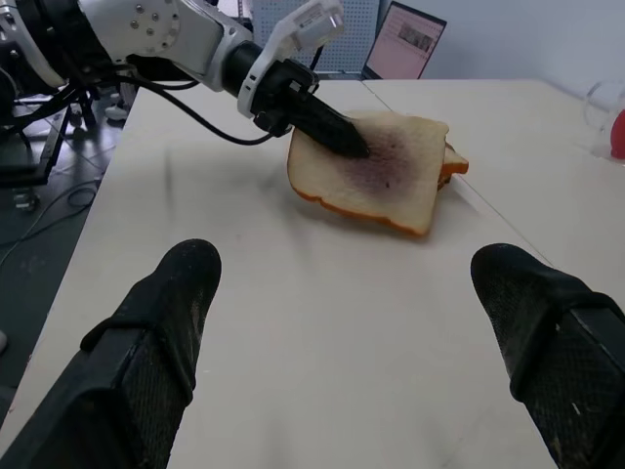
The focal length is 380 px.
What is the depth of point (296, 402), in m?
0.214
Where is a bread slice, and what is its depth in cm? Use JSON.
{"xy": [389, 188], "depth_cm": 34.5}
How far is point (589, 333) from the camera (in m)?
0.061
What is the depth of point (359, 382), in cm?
22.4
